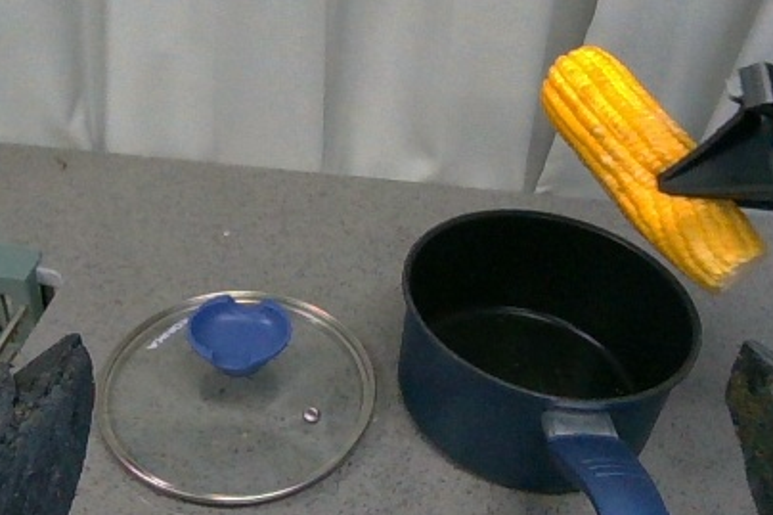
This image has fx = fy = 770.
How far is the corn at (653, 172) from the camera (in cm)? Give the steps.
Actual size ≈ 14.4 cm
Edge pixels: (562, 58), (736, 274)
Size in the image = √((736 − 562)² + (274 − 58)²) = 277 px
Depth = focal length × actual size / size in the image = 770 × 14.4 / 277 = 40.0 cm
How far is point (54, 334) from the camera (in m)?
0.523
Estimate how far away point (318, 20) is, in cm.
63.3
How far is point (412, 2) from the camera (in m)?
0.629
